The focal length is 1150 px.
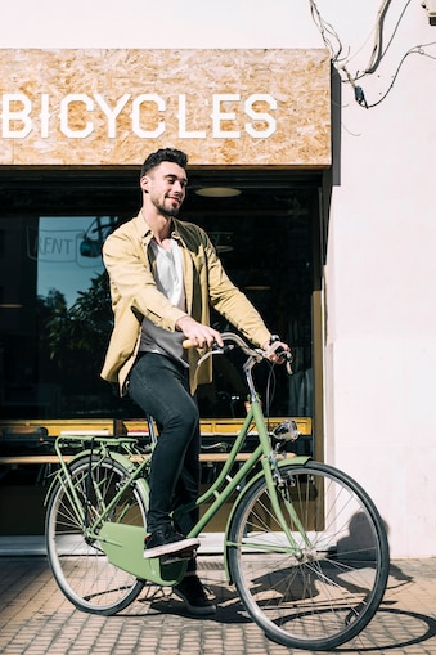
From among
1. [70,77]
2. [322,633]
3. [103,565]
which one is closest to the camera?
[322,633]

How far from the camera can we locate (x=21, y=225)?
849 centimetres

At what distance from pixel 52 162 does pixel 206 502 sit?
124 inches

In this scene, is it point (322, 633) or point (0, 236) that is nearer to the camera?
point (322, 633)

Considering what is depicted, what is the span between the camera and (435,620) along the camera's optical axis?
5597 millimetres

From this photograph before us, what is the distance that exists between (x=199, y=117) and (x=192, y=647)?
3.88 meters

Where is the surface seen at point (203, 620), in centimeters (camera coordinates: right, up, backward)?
(-7, -145, -567)

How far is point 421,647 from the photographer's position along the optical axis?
5.04 metres

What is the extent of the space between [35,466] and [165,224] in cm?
310

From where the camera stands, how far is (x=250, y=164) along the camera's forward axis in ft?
25.6

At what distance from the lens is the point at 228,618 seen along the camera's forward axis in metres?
5.71

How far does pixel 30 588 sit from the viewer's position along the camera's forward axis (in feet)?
21.9

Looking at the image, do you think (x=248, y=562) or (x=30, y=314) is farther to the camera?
(x=30, y=314)

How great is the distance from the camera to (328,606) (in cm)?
499

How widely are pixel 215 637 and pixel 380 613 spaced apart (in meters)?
0.94

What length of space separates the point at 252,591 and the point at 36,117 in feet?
13.0

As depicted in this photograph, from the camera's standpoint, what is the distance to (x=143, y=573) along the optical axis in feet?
18.1

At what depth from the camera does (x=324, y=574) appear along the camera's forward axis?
16.3 feet

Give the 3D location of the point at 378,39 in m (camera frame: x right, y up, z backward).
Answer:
(1.12, 2.01, -7.99)

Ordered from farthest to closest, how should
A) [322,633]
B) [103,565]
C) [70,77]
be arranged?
[70,77] → [103,565] → [322,633]

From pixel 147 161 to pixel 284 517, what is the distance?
2004mm

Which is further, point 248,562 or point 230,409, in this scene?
point 230,409

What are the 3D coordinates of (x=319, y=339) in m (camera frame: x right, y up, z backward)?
(0.74, -0.08, -8.37)
